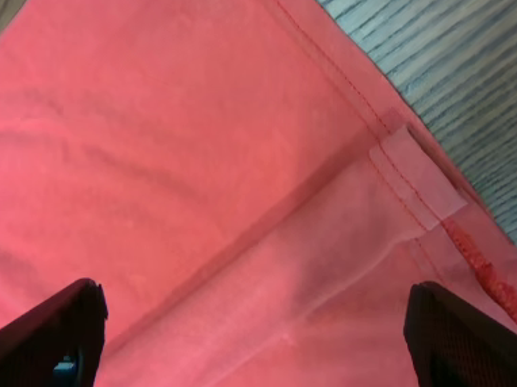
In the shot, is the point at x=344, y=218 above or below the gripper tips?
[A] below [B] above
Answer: [B]
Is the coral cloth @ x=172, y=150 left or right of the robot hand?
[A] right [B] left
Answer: [B]
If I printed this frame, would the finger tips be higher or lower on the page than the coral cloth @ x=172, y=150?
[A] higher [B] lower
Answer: [B]
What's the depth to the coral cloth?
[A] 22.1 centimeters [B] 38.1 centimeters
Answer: [A]
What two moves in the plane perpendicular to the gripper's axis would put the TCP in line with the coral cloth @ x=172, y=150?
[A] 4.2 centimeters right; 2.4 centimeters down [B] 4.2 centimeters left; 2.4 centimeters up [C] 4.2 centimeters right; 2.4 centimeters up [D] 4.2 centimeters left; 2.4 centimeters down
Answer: [D]
